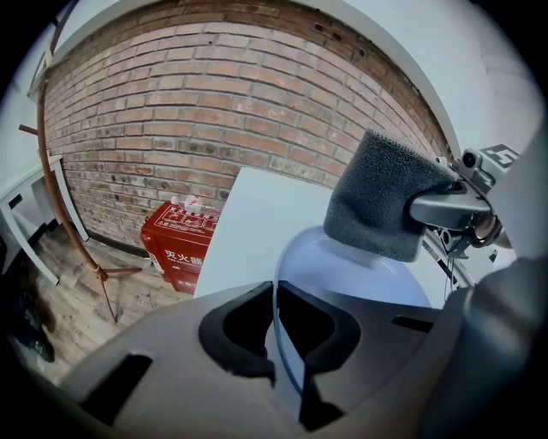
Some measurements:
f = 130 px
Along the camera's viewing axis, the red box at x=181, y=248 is 42 centimeters out.
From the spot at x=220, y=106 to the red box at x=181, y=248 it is 52 centimeters.
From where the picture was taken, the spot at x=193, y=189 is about 50 centimeters away.
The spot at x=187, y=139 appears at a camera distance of 39 centimeters.
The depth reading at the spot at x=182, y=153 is 41 centimeters.
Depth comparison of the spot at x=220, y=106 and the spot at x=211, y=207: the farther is the spot at x=211, y=207.
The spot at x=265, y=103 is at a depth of 36 centimeters.
